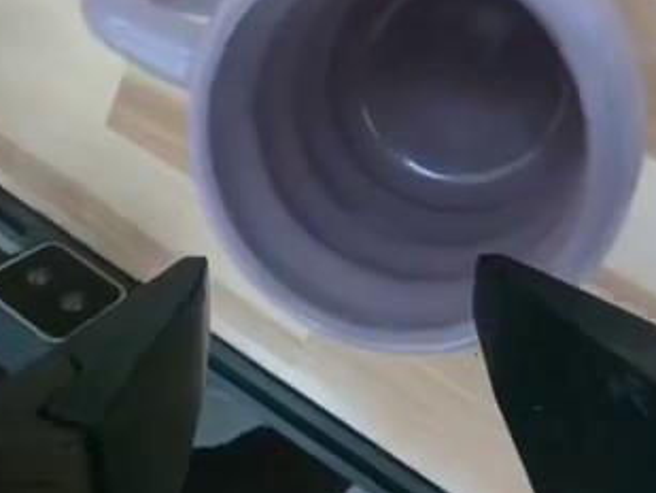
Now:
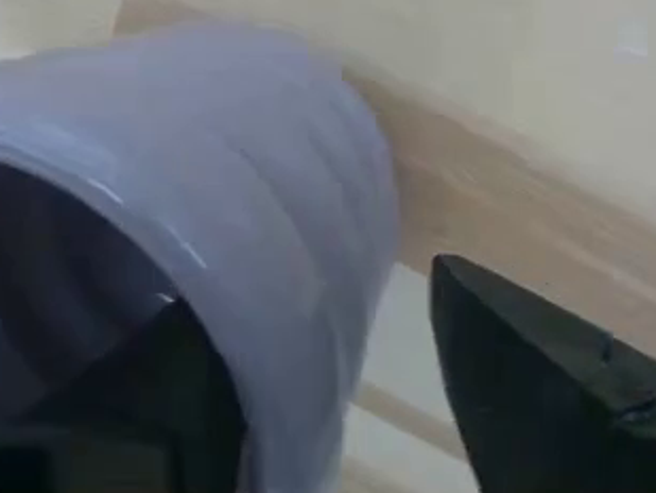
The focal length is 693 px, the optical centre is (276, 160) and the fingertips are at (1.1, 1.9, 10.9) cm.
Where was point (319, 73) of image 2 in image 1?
out of view
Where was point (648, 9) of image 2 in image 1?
out of view
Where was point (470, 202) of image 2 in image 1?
out of view
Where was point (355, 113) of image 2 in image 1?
[614, 2]
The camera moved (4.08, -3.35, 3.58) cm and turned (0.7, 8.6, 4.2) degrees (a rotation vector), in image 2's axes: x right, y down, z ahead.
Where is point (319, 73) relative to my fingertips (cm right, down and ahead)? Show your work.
Match in image 1: out of view, so can't triangulate
Depth by eye ≈ 15.9 cm
Right of the camera = (x - centre x) × depth / focal length = (319 - 276) × 15.9 / 693 = 1.0 cm
Down from the camera = (y - centre y) × depth / focal length = (73 - 160) × 15.9 / 693 = -2.0 cm
From the fingertips = (right, down, depth) - fingertips = (1.0, -2.0, 15.9) - (1.1, 1.9, 10.9) = (-0.1, -3.9, 5.0) cm
Would closing now pinch that exact spot? no
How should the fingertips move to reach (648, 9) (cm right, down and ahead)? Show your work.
Match in image 1: out of view, so can't triangulate
Depth by eye ≈ 15.0 cm
Right of the camera = (x - centre x) × depth / focal length = (648 - 276) × 15.0 / 693 = 8.1 cm
Down from the camera = (y - centre y) × depth / focal length = (9 - 160) × 15.0 / 693 = -3.3 cm
From the fingertips = (right, down, depth) - fingertips = (8.1, -3.3, 15.0) - (1.1, 1.9, 10.9) = (7.0, -5.2, 4.1) cm
Would closing now pinch that exact spot? no
